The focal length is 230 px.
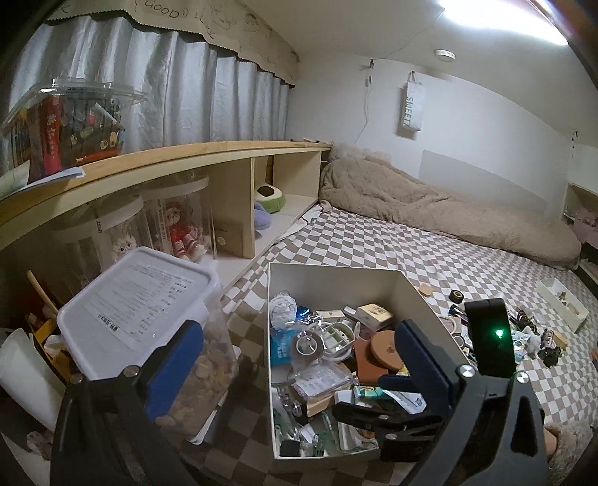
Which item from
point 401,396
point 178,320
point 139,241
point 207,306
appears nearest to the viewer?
point 178,320

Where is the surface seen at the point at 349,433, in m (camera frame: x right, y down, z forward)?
(0.064, 0.217, 0.215)

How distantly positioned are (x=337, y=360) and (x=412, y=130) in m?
1.296

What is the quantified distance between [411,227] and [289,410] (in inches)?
41.34

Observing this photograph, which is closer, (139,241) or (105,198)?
(105,198)

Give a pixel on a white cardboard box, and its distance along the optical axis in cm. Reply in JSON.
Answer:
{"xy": [338, 275], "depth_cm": 41.8}

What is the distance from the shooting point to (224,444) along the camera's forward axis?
212mm

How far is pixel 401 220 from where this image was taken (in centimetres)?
105.5

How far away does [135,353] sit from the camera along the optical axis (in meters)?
0.112

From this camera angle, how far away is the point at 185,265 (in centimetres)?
19.1

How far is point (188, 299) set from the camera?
0.157 m

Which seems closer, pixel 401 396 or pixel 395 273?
pixel 401 396

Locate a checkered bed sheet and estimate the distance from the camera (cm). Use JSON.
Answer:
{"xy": [374, 243], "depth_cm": 82.0}

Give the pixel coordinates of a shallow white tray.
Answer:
(563, 305)

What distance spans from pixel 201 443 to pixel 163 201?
394 millimetres

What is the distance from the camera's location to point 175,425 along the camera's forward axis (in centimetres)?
15.0

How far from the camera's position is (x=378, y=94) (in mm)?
1075

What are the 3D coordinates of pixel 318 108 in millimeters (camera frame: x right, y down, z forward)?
(139, -931, 1224)

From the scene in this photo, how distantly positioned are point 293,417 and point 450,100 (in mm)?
1650

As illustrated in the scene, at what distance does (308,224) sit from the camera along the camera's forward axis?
875 millimetres
